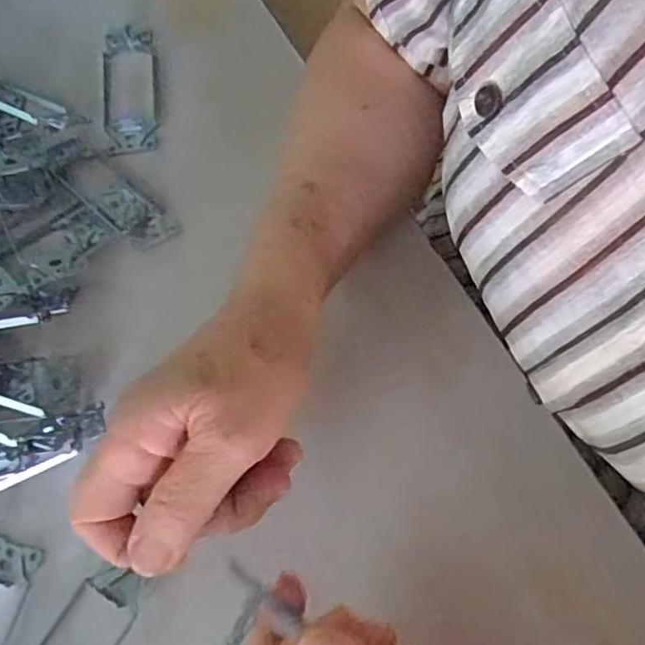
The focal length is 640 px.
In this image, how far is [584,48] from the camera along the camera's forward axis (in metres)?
0.230

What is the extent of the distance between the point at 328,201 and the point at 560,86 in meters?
0.126

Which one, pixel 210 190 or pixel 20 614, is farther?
pixel 210 190

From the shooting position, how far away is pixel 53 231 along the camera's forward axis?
1.305 ft

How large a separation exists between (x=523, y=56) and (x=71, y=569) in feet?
1.064

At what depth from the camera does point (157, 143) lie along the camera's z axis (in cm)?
43.3

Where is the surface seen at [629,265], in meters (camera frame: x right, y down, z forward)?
(0.120, -0.022, 0.249)

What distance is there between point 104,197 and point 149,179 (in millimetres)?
32

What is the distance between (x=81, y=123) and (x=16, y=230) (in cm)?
8.7

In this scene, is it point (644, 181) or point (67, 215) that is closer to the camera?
point (644, 181)

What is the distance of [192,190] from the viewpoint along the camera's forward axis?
40.8 cm

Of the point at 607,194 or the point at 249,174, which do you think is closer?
the point at 607,194

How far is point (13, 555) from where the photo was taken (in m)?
0.336

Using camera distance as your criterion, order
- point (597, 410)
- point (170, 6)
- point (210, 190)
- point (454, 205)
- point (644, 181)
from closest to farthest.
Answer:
point (644, 181) → point (597, 410) → point (454, 205) → point (210, 190) → point (170, 6)

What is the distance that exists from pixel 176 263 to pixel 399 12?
0.190 metres

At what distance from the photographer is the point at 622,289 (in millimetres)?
253

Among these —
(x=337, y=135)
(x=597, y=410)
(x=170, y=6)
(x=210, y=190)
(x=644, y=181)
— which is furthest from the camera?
(x=170, y=6)

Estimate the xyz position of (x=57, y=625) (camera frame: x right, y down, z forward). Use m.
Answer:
(-0.135, 0.154, 0.324)

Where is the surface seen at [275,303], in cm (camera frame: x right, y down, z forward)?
(-2.1, -0.9, 28.7)

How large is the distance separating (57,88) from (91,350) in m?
0.209

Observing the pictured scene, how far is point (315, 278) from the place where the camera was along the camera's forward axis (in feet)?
1.015

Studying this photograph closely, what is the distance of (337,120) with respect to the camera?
35.5 centimetres

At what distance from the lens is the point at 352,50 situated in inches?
14.73
